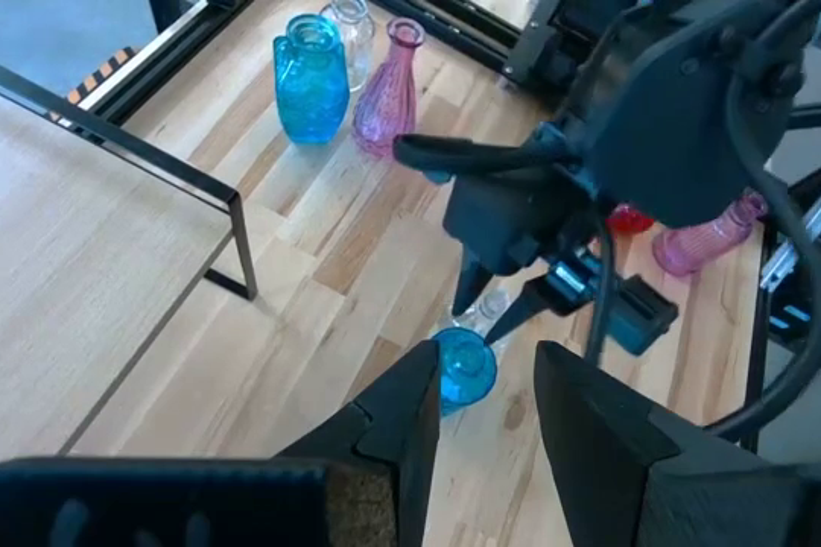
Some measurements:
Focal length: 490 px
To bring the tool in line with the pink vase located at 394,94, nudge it left.
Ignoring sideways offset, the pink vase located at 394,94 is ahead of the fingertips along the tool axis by 0.43 m.
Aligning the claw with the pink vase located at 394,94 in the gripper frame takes 0.07 m left and 0.06 m up.
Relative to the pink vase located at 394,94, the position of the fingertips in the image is lower.
